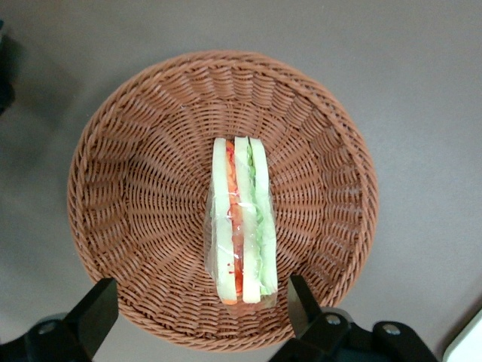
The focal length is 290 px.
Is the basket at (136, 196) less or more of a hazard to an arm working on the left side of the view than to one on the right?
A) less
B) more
B) more
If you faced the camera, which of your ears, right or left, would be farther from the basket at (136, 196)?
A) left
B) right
A) left
